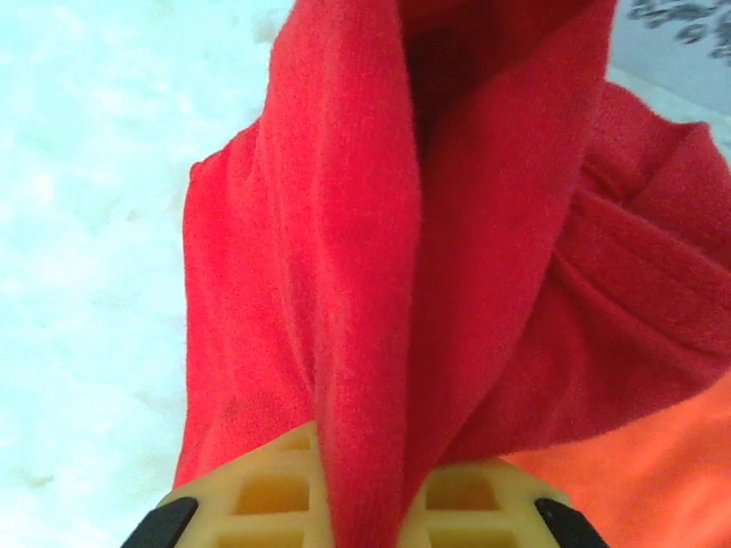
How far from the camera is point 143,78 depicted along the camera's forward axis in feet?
0.790

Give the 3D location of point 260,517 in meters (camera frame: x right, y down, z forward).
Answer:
(-0.014, 0.032, 0.059)

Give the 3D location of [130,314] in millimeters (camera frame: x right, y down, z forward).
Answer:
(-116, 18, 221)

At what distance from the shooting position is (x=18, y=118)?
0.225 metres

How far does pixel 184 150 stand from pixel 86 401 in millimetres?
135

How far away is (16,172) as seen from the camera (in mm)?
221

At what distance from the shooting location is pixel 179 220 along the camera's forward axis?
0.765ft

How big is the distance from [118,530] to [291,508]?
0.188m

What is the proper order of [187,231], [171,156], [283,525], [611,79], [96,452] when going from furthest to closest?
[611,79] → [171,156] → [96,452] → [187,231] → [283,525]

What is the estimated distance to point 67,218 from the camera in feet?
0.729

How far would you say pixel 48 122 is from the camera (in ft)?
0.746

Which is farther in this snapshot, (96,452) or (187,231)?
(96,452)

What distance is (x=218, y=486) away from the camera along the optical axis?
67 millimetres

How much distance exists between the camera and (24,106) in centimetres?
22.6

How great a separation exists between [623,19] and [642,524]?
11.11 inches

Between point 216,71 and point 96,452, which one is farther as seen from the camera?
point 216,71

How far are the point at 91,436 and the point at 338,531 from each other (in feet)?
0.666

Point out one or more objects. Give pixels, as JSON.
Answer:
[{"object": "red t-shirt", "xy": [377, 285]}]
